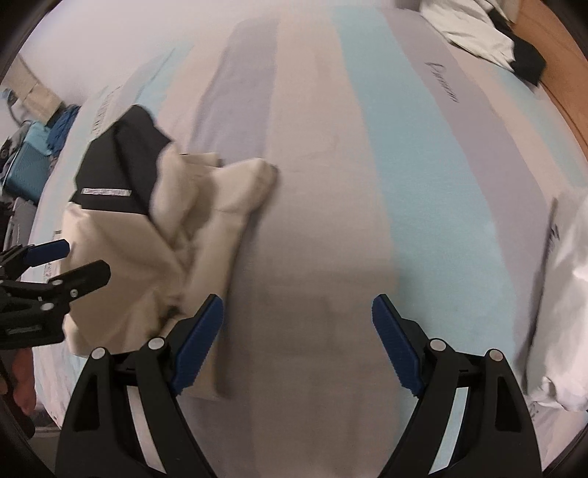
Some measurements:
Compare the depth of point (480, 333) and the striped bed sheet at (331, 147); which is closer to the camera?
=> point (480, 333)
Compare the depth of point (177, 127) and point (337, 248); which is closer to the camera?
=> point (337, 248)
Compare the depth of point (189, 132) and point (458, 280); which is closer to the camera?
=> point (458, 280)
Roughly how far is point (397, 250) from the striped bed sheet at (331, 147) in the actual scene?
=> 16.6 centimeters
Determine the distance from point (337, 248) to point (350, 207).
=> 5.2 centimeters
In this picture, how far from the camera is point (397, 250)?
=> 23.2 centimeters
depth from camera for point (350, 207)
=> 25.9 centimeters
